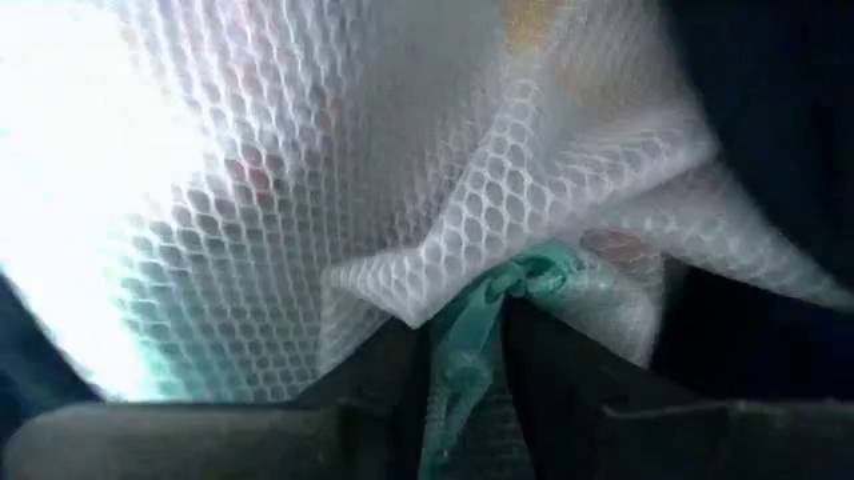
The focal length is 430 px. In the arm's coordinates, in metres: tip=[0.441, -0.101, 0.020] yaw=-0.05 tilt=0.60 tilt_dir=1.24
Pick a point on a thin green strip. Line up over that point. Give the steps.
Thin green strip: pixel (466, 354)
Where the gripper would land: (470, 319)
Error right in the picture ≈ -0.005 m
Error up in the picture ≈ -0.008 m
Picture right, in the arm's axes = (cos(yaw), sin(yaw)) = (cos(-0.05), sin(-0.05)) = (0.999, -0.050)
Picture up, in the arm's axes = (-sin(yaw), cos(yaw)) = (0.050, 0.999)
Move = error right * picture right + error up * picture up = -0.005 * (0.999, -0.050) + (-0.008) * (0.050, 0.999) = (-0.005, -0.008) m
New position = tip + move = (0.441, -0.101) + (-0.005, -0.008) = (0.436, -0.109) m
Distance to move = sqrt((-0.005)^2 + (-0.008)^2) = 0.009 m
Lined up to begin with (within 0.02 m)? 0.009 < 0.02, so yes
